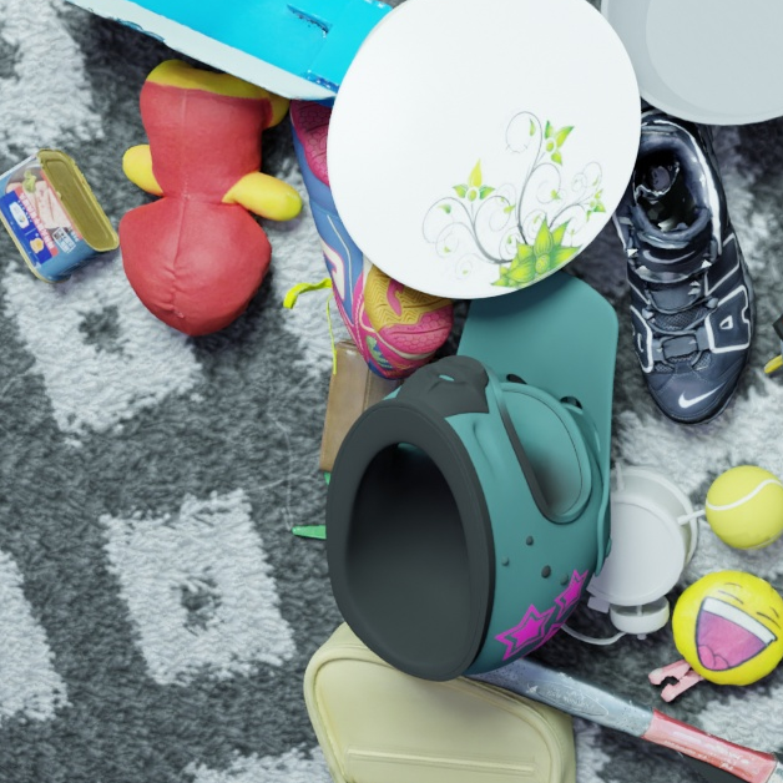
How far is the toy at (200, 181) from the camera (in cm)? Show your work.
Opposite edges: (191, 65), (191, 336)
True size ≈ 21.6 cm
Size in pixels = 336 - 65 = 271 px
Focal length ≈ 1140 px
Depth = focal length × true size / size in pixels = 1140 × 21.6 / 271 = 90.9 cm
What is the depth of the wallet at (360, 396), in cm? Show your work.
Opposite edges: (391, 379), (320, 471)
True size ≈ 9.6 cm
Size in pixels = √((391 - 320)² + (471 - 379)²) = 116 px
Depth = focal length × true size / size in pixels = 1140 × 9.6 / 116 = 94.3 cm
